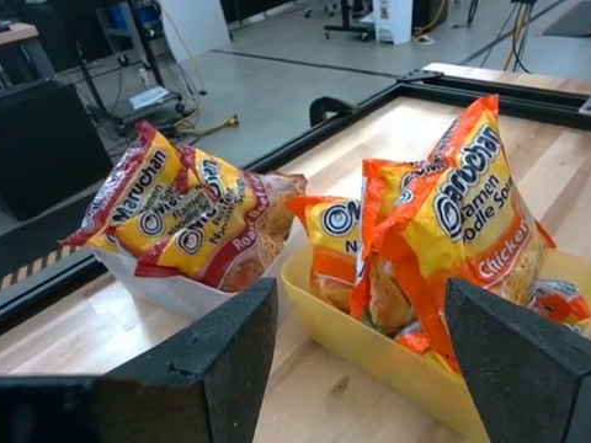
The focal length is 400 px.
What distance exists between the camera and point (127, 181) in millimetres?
360

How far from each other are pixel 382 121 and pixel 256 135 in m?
2.150

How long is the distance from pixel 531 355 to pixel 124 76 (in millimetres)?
4257

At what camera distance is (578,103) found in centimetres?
53.2

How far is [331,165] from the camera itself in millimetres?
529

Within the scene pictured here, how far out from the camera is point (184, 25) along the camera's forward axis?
14.238ft

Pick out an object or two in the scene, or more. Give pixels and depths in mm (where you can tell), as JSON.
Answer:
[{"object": "red packets", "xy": [181, 209], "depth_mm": 353}, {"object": "orange packets", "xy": [446, 234], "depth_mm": 175}, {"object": "yellow tray", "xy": [360, 358], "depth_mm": 272}, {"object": "clear tray", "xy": [181, 293]}]

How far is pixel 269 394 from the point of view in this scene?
28.4 cm

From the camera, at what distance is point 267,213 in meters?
0.329

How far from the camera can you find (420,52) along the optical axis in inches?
139.62

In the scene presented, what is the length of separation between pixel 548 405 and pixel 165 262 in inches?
10.83

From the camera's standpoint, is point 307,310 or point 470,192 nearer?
point 470,192

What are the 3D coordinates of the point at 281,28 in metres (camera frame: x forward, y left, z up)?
(5.127, 0.174, 2.460)

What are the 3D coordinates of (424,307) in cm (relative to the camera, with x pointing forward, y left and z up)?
(19.5, -6.4, -4.3)

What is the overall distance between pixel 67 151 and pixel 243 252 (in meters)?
2.382

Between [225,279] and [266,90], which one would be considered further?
[266,90]

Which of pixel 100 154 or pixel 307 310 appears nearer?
pixel 307 310

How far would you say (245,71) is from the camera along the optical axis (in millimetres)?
3874
